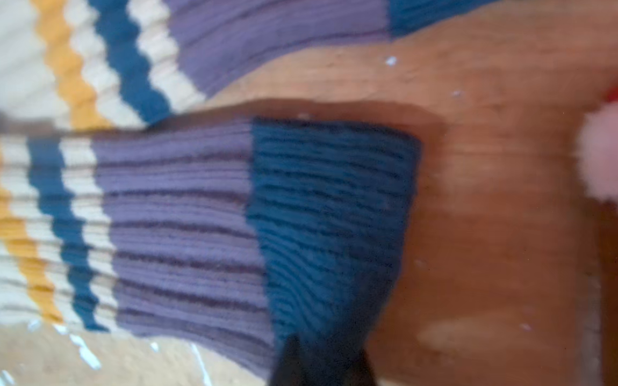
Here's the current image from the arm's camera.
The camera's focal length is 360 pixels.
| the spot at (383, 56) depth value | 80mm |
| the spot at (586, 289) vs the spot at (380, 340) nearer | the spot at (586, 289) |
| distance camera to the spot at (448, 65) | 75mm |
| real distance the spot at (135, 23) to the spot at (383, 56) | 66mm |
